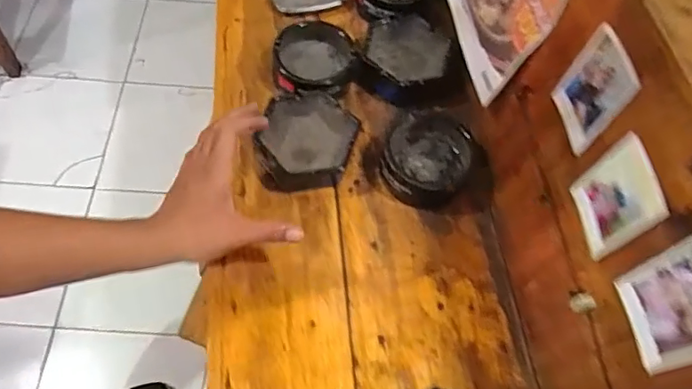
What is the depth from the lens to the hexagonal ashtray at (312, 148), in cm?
62.4
